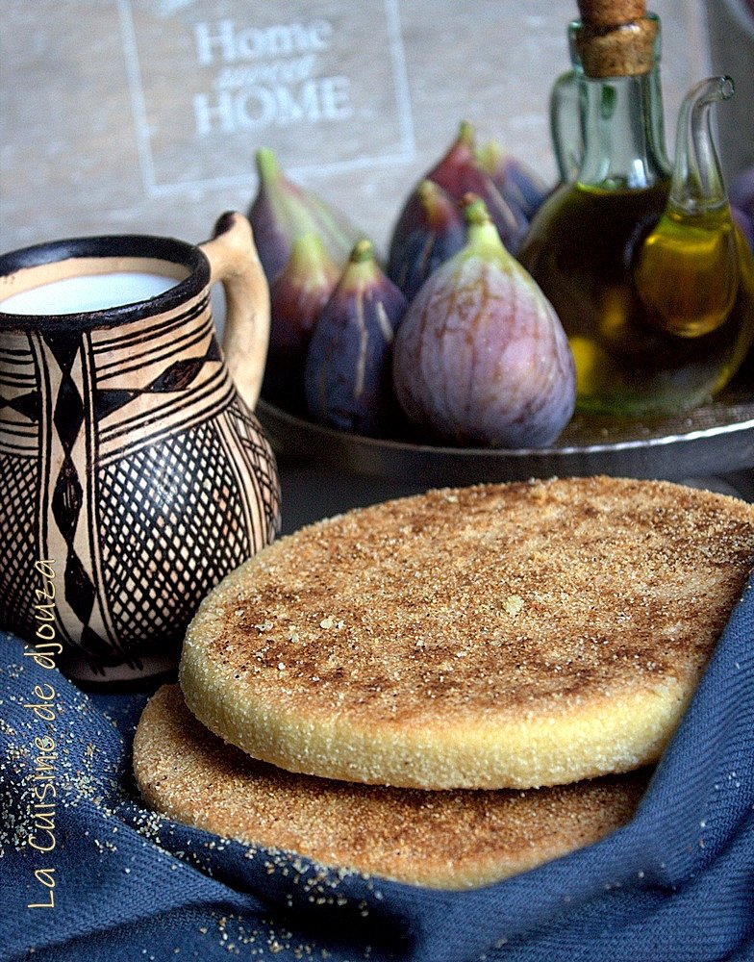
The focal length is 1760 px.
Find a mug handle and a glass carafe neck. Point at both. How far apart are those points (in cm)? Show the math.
Mug handle: at (241, 301), depth ≈ 49.3 cm
Glass carafe neck: at (621, 126), depth ≈ 52.3 cm
Offset across the image ≈ 12.3 cm
Depth offset = 52.3 − 49.3 = 3.0 cm
Distance = √(offset across the image² + depth offset²) = √(12.3² + 3.0²) = 12.7 cm
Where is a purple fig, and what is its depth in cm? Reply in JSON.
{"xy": [485, 349], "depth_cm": 49.5}
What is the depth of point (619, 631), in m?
0.40
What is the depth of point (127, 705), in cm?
45.1
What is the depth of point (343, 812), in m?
0.38
